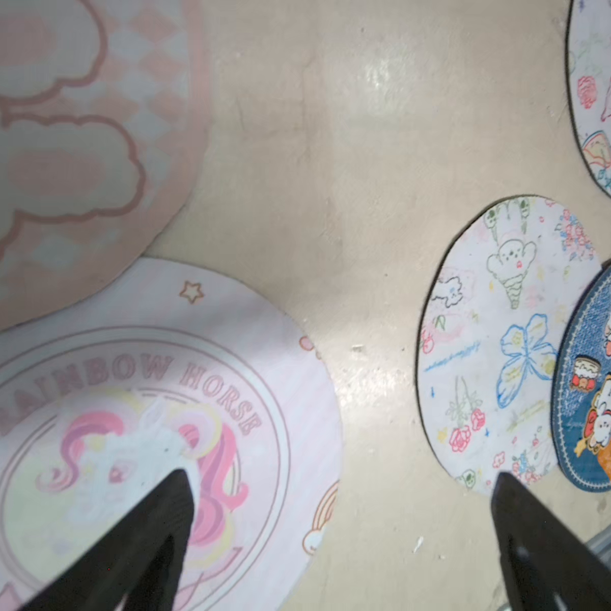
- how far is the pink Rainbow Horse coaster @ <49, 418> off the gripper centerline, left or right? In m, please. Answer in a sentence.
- The left/right displacement of the pink Rainbow Horse coaster @ <49, 418> relative to the tool tip is 0.109 metres to the left.
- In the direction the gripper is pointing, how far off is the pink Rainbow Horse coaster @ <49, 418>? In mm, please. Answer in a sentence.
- Along the tool axis, the pink Rainbow Horse coaster @ <49, 418> sits beyond the tool tip by 28 millimetres.
